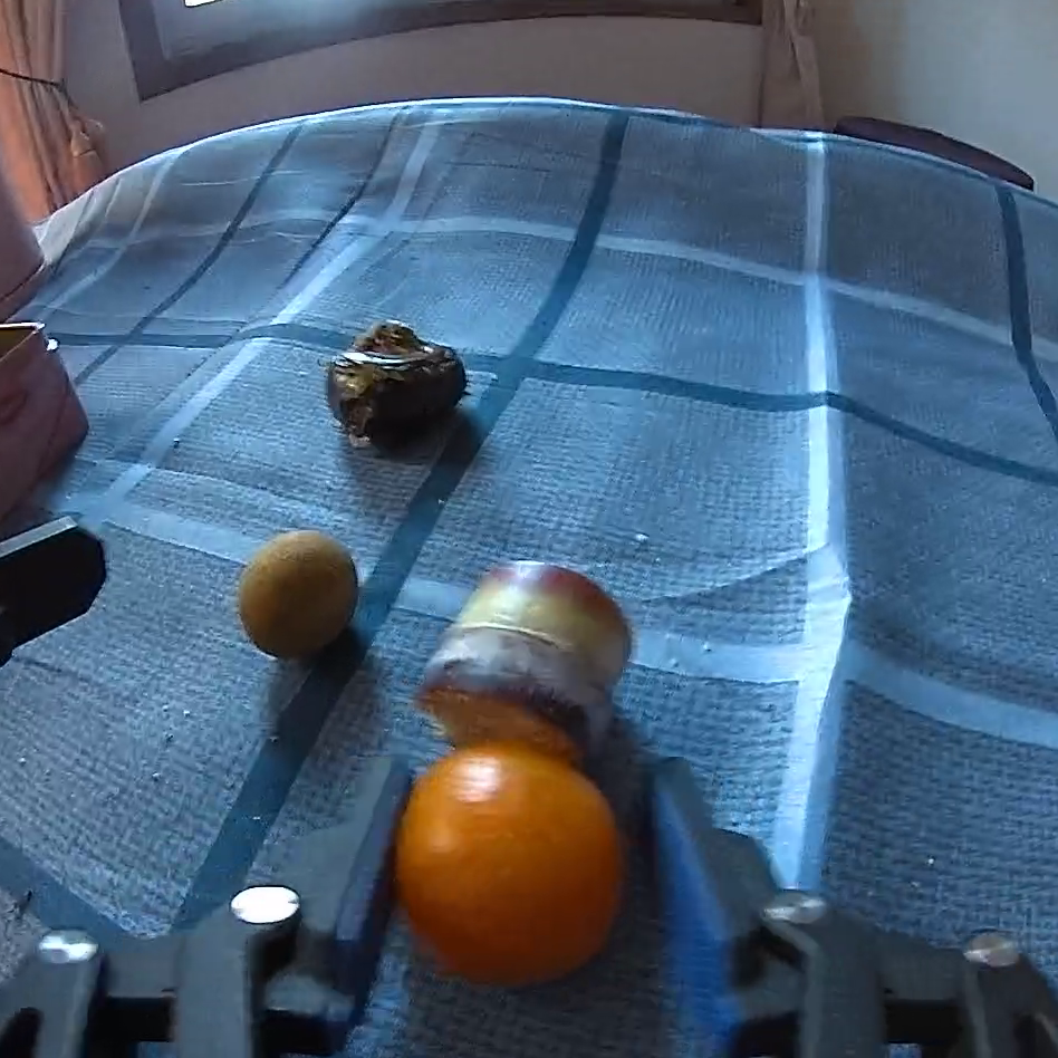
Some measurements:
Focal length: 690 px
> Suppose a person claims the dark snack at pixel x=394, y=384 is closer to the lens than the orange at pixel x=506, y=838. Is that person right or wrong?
Wrong.
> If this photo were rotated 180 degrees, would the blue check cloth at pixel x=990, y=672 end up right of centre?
No.
